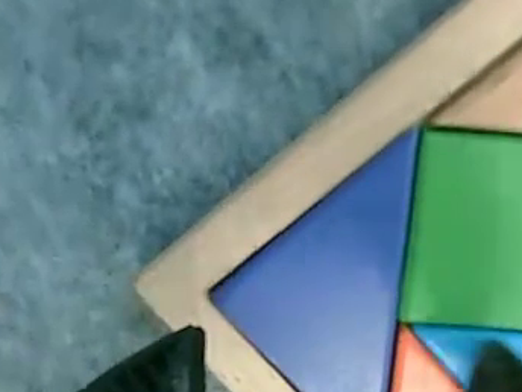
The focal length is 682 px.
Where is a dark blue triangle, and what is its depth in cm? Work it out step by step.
Pixel: (324, 289)
Endpoints: (227, 277), (399, 298)
Apparent size = √((399 - 227)² + (298 - 277)²) = 173 px
True size ≈ 3.2 cm
Depth = focal length · true size / apparent size = 682 · 3.2 / 173 = 12.6 cm
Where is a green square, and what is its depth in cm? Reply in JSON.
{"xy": [513, 227], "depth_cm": 12.0}
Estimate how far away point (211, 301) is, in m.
0.127
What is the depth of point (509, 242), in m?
0.121
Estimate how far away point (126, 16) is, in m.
0.121
